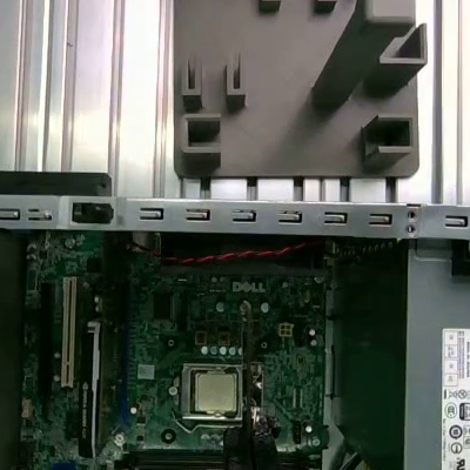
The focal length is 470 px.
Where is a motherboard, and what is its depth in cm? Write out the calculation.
Pixel: (141, 344)
Edges: (24, 377), (324, 385)
Size in the image = √((324 − 24)² + (385 − 377)²) = 300 px
Real size ≈ 24.3 cm
Depth = focal length × real size ÷ size in the image = 470 × 24.3 ÷ 300 = 38.1 cm
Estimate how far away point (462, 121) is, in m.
0.398
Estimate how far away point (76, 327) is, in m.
0.365
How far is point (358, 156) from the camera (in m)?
0.391
